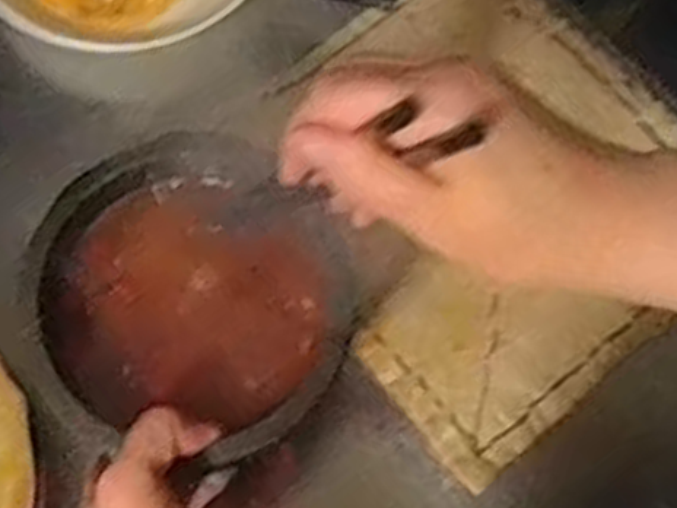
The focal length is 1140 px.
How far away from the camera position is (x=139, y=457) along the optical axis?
0.448m

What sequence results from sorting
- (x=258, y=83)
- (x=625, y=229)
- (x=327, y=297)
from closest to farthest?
(x=625, y=229) < (x=327, y=297) < (x=258, y=83)

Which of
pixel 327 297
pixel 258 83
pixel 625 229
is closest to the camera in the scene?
pixel 625 229

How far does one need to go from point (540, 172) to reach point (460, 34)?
0.294 meters

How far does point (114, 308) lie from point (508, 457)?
21.9cm

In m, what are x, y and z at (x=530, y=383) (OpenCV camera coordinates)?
(0.098, 0.067, 0.609)

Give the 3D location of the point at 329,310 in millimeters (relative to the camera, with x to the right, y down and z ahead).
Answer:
(-5, 25, 512)

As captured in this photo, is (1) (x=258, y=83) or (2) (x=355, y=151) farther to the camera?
(1) (x=258, y=83)

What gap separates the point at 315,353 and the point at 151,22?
0.253 metres

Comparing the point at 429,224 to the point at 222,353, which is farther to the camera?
the point at 222,353

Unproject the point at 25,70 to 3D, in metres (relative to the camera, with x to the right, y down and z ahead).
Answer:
(-0.190, -0.111, 0.671)

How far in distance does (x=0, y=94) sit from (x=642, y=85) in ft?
1.225

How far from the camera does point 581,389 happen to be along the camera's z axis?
611mm

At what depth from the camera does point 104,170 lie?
524 millimetres

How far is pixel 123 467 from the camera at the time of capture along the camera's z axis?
0.446m

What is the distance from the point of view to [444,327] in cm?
61.6

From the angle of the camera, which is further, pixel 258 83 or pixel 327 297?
pixel 258 83

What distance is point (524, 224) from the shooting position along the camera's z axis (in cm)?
39.3

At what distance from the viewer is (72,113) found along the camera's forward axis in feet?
2.190

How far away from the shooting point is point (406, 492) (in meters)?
0.603

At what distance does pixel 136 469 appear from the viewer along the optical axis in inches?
17.56

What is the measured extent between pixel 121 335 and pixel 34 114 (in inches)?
8.19

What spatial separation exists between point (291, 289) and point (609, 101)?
0.815 ft
